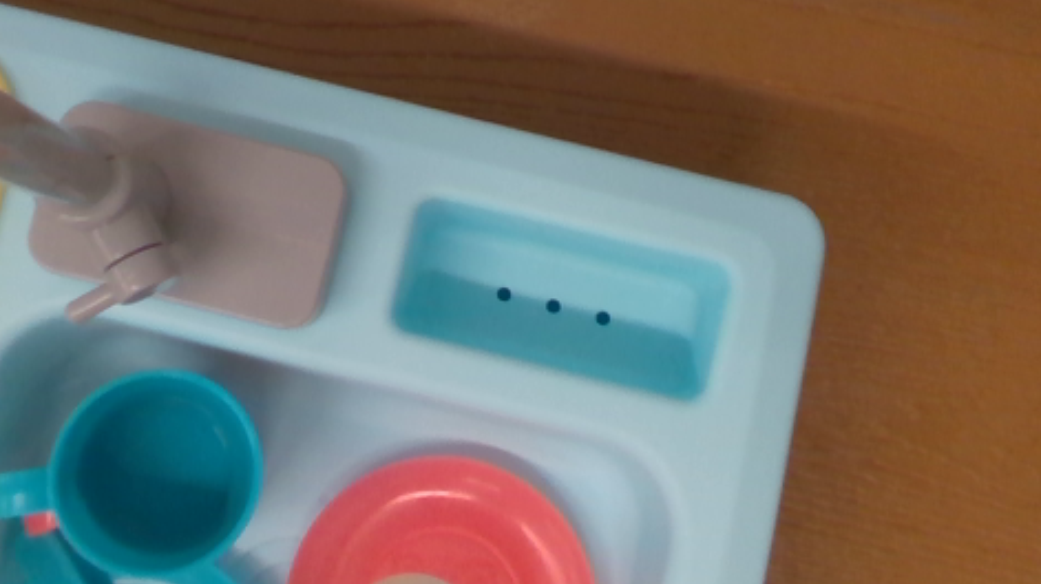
- Teleop here, how wide is the blue cup at pixel [151, 481] so I can set the jaws? Use a full sentence.
- From the image, the width of the blue cup at pixel [151, 481] is estimated at 5.9 centimetres.
- Estimate, in the real 3D scene, the distance from the red plate at pixel [460, 520] to the blue cup at pixel [151, 481]. Reply in plain English.
- Straight-line distance, the red plate at pixel [460, 520] to the blue cup at pixel [151, 481]: 9.8 centimetres.
